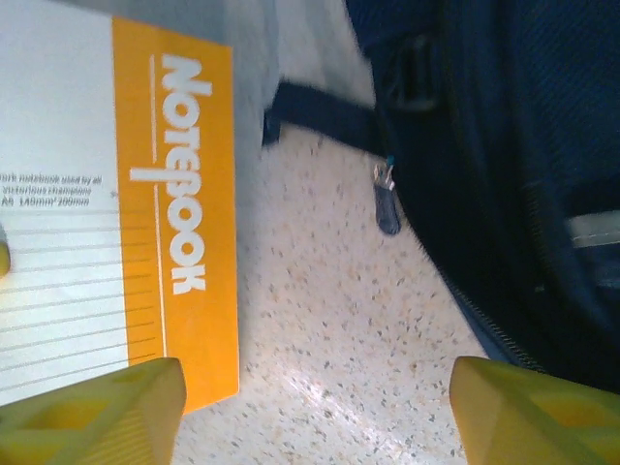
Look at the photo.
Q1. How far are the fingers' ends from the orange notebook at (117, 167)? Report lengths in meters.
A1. 0.14 meters

